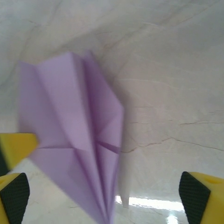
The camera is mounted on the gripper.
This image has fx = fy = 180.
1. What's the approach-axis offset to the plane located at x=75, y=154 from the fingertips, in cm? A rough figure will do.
9
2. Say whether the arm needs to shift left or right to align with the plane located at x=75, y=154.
left
